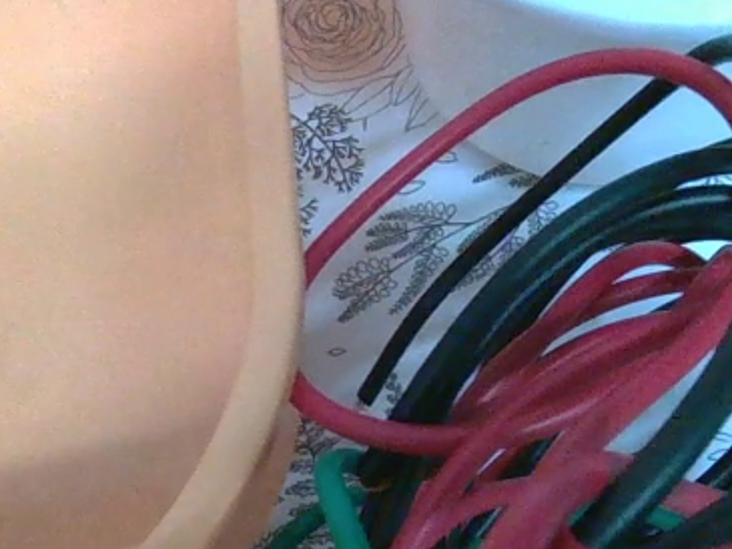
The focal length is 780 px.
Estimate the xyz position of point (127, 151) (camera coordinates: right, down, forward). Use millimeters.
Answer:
(-52, -26, 172)

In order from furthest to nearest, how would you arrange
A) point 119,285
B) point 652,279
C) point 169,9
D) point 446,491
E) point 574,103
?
point 169,9, point 119,285, point 574,103, point 652,279, point 446,491

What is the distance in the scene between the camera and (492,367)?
0.336 feet

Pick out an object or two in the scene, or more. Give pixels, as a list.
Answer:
- cables (620, 413)

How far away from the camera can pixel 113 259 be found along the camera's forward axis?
16.0 centimetres

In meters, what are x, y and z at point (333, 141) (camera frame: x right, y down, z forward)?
(-0.007, -0.029, 0.176)

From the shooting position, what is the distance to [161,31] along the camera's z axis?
0.183 m

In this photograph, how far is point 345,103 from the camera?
7.06 inches

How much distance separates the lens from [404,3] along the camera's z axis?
0.497ft

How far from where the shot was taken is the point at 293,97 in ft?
0.596

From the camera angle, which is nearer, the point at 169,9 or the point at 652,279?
the point at 652,279

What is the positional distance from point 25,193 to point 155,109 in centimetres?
3.4

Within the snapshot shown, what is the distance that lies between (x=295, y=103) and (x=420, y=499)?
0.374 ft

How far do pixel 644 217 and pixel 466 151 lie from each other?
7.1 cm

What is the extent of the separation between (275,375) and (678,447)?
42 millimetres

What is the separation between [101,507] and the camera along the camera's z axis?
0.137 m

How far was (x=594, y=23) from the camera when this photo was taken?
11.0 cm
